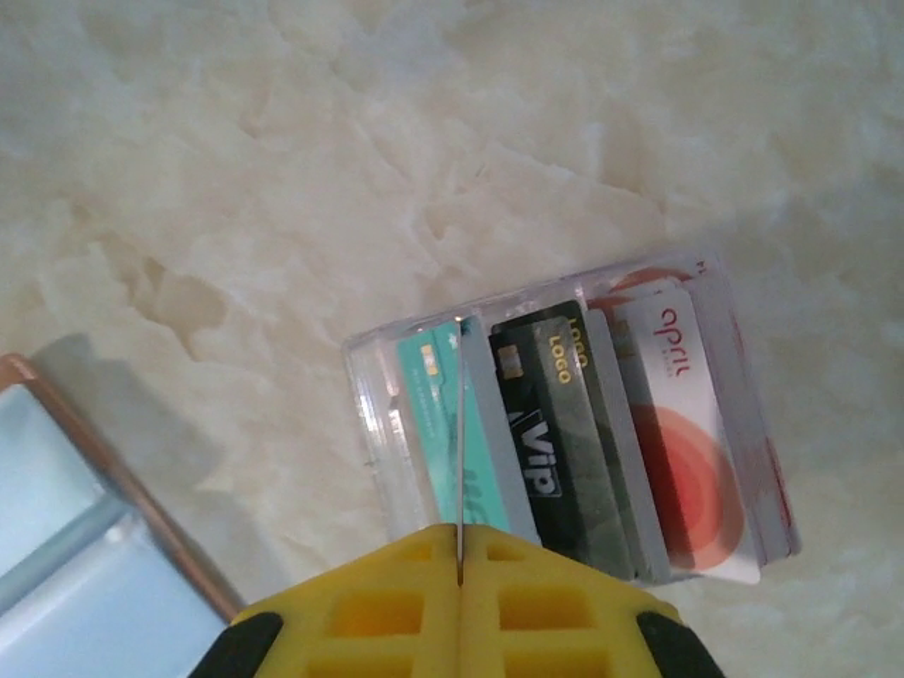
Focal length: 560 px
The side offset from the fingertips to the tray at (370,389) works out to 3 centimetres left.
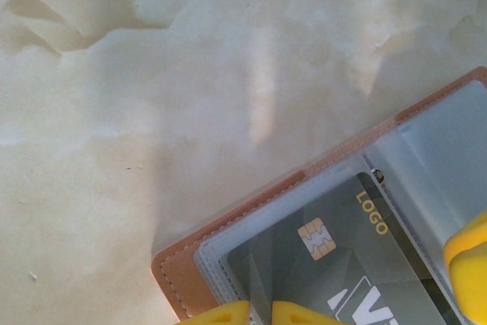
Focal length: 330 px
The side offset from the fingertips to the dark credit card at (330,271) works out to 2 centimetres right.
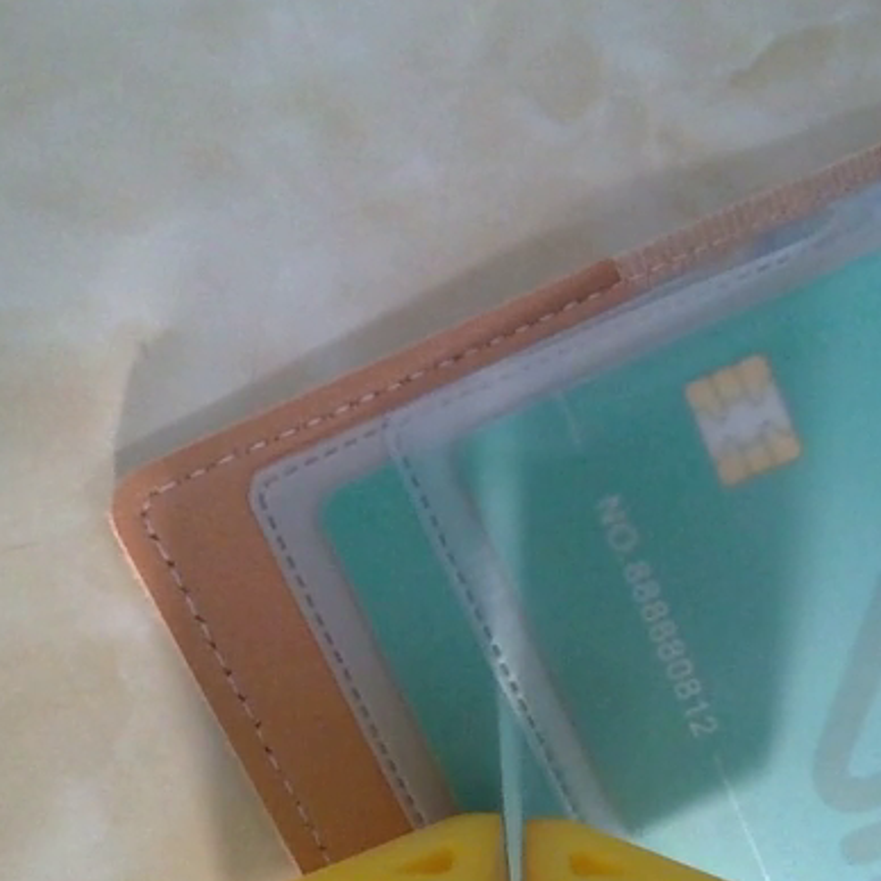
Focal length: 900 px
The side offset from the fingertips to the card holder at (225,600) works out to 3 centimetres left.
